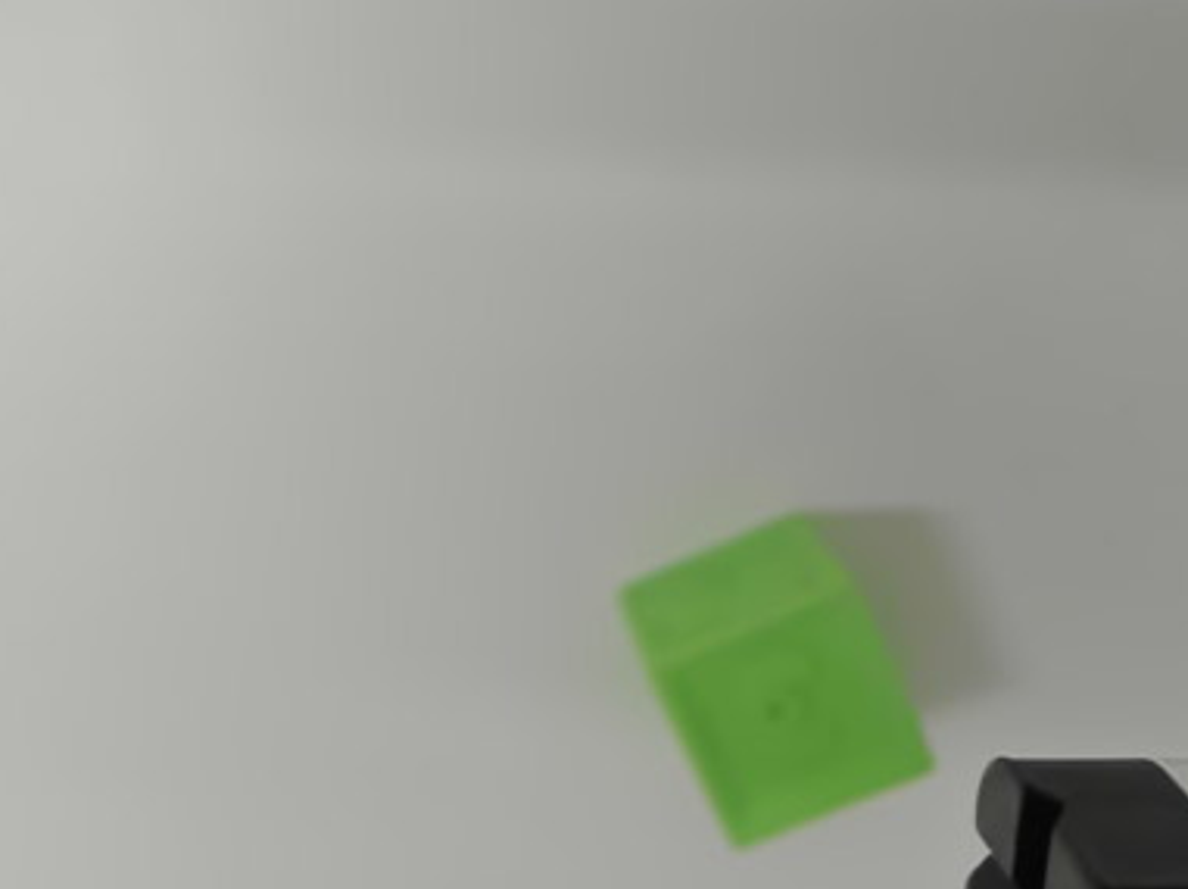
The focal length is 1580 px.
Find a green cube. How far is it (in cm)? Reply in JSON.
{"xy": [774, 675], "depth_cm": 38.3}
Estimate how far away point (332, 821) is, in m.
0.447
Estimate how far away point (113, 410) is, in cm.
42.3
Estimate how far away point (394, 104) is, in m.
0.405
